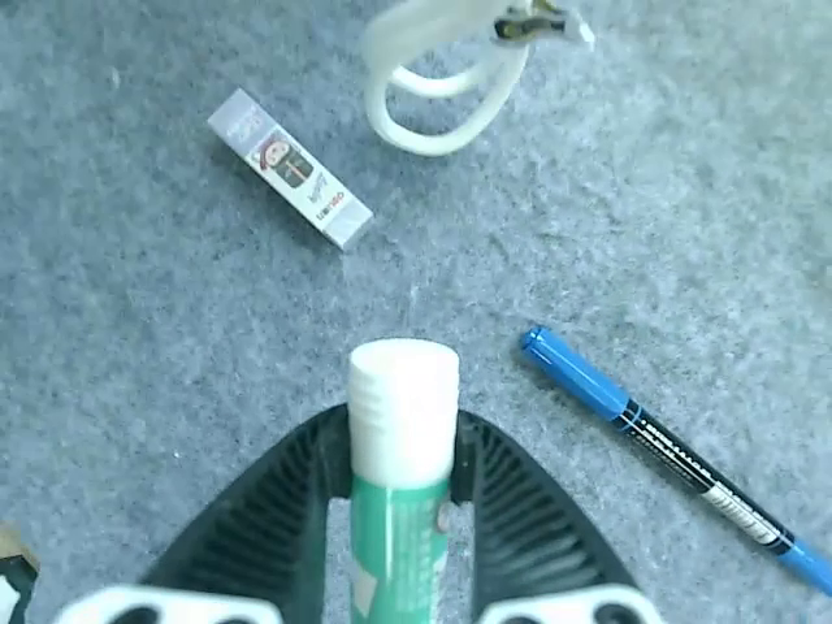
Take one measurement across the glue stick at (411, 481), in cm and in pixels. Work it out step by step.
True size ≈ 1.9 cm
Edge pixels: (352, 481), (447, 481)
Apparent size = 447 - 352 = 95 px
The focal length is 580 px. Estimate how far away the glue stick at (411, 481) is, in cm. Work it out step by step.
Distance from the camera = focal length × true size / apparent size = 580 × 1.9 / 95 = 11.6 cm
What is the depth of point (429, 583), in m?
0.119
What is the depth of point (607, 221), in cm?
20.9
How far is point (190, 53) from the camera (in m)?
0.205
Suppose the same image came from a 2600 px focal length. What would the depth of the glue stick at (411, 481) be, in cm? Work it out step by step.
Distance from the camera = focal length × true size / apparent size = 2600 × 1.9 / 95 = 52.0 cm
